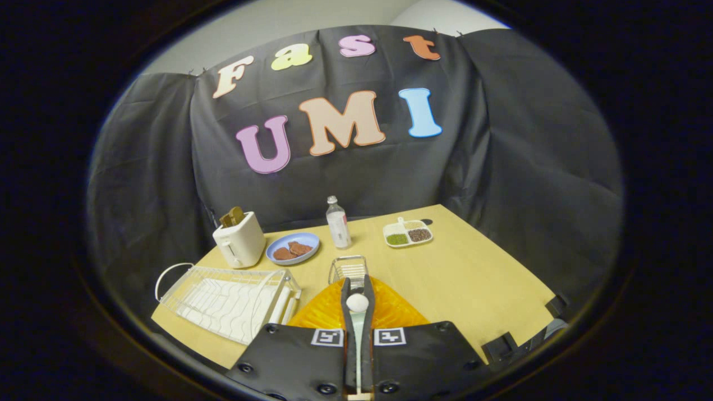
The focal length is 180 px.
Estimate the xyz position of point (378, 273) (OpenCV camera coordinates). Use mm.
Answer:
(59, 220, 447)

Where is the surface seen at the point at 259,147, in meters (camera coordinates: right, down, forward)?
(-0.465, -0.295, 0.764)

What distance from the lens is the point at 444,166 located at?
2.605 ft

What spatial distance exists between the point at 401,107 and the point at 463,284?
0.833 meters

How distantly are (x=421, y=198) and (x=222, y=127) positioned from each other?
1.128m

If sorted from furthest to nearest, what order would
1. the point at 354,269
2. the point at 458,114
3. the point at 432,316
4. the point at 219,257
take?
the point at 458,114 > the point at 219,257 > the point at 354,269 > the point at 432,316

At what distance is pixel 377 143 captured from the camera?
789mm

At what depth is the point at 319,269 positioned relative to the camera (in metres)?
0.498

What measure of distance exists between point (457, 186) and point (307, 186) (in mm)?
754

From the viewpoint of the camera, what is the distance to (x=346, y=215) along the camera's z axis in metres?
0.883

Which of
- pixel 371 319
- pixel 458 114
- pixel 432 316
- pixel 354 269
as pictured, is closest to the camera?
pixel 371 319

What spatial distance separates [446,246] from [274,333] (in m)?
0.550

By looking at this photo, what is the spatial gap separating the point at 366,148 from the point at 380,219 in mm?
361

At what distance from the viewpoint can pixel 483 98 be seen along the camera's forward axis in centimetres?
68.1

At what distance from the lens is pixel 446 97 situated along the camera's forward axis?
0.720m

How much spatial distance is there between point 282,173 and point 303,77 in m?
0.572

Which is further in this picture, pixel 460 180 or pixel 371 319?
pixel 460 180

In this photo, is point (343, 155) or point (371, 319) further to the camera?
point (343, 155)

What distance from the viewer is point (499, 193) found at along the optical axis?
76.7cm

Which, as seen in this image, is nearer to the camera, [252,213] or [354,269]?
[354,269]

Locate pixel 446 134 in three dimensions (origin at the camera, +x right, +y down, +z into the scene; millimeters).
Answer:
(436, -374, 766)

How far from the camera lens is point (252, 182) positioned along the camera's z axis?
81.2 centimetres

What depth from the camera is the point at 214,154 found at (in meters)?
0.743
